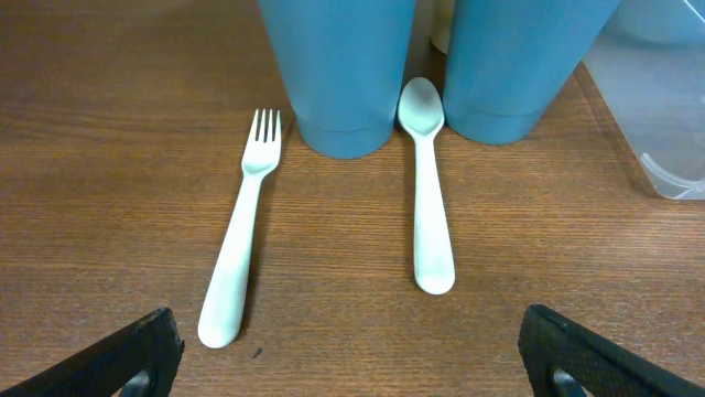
Query: Which way do you tap the spoon at x=422, y=117, right or left in this view, to close the gap between it and the fork at x=224, y=303?
Result: left
Query: Suppose the robot picks up the fork at x=224, y=303, then the spoon at x=422, y=117. Which way does its hand move between the picks, left or right?
Result: right
Query: If the photo is rotated 90 degrees clockwise, which ends up farther right: the spoon at x=422, y=117 or the fork at x=224, y=303?
Result: the spoon
